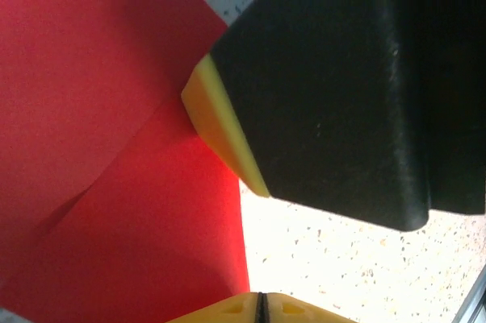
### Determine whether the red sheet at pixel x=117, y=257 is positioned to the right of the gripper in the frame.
no

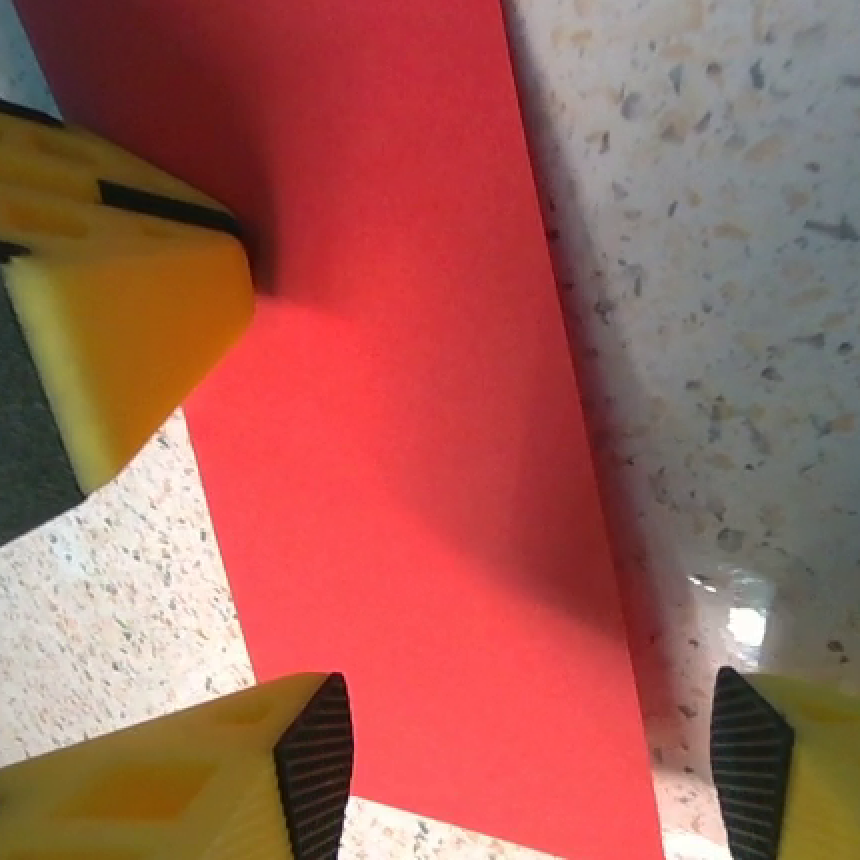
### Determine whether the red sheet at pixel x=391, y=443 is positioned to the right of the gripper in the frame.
no

